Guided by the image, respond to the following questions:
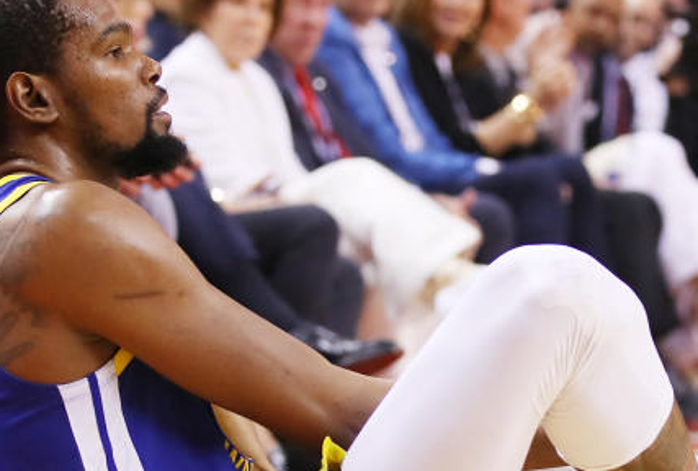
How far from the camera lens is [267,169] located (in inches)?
205

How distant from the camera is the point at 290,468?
472cm

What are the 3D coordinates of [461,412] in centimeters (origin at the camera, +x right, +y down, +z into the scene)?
(12, 19, 210)

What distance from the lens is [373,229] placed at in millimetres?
5210

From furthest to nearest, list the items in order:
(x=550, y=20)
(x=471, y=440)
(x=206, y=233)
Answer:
(x=550, y=20)
(x=206, y=233)
(x=471, y=440)

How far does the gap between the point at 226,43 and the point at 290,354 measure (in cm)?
311

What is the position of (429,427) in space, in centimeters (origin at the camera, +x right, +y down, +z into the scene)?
(8, 20, 211)

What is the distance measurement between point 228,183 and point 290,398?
2.93 m

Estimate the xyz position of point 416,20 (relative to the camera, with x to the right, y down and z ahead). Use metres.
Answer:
(0.21, -0.67, 6.30)

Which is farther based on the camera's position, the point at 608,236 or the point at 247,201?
the point at 608,236

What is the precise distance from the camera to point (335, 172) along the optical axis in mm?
5313

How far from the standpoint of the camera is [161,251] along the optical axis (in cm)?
219

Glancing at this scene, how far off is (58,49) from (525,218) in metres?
3.68

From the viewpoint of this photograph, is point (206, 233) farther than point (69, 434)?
Yes

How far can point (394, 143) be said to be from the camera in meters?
5.80

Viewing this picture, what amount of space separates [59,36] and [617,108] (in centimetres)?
468

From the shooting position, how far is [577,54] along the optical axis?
6838mm

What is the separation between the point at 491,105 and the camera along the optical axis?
6453mm

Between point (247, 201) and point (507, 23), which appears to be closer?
point (247, 201)

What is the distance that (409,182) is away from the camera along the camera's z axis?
5735 millimetres

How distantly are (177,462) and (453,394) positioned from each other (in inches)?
14.8

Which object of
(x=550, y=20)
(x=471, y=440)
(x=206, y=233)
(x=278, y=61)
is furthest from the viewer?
(x=550, y=20)

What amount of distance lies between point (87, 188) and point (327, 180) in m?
3.10
